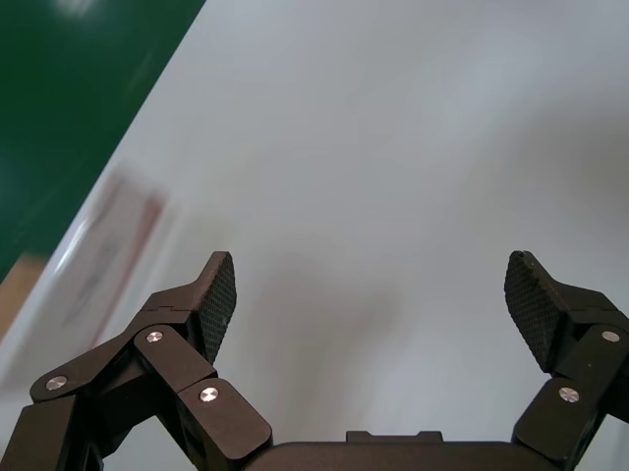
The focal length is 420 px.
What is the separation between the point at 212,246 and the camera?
0.325 meters

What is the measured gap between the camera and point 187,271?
1.067ft

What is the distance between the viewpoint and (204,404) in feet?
0.282

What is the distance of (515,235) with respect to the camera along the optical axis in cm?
30.9

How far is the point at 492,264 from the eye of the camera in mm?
305
